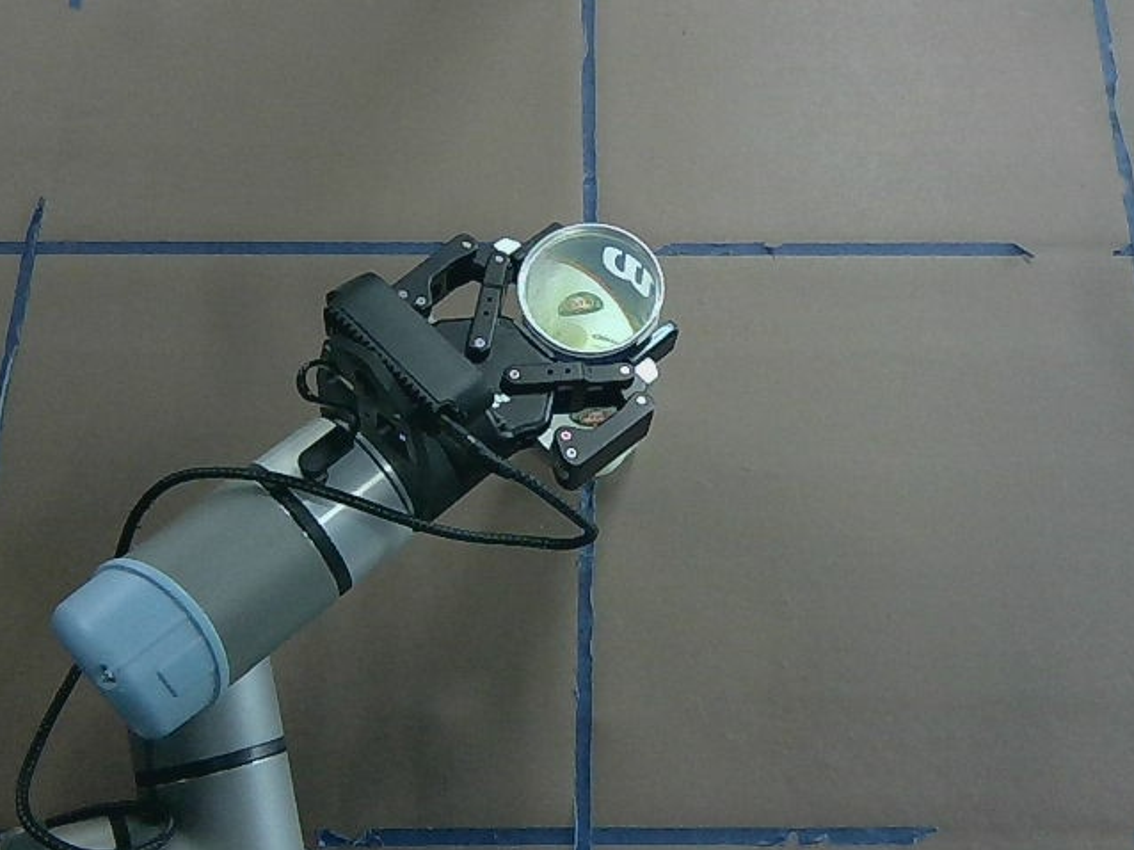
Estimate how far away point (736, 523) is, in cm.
82.4
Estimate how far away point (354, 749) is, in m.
0.771
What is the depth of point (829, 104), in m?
0.941
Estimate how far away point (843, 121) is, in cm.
93.8
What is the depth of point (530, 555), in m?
0.817
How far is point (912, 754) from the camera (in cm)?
77.6
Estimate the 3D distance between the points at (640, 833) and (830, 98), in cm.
54.5
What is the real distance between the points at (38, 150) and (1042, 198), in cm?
74.4
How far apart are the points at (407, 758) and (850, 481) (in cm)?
33.8
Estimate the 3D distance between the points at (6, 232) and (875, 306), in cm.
62.7
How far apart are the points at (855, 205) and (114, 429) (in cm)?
54.8
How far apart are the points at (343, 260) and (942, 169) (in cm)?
44.4
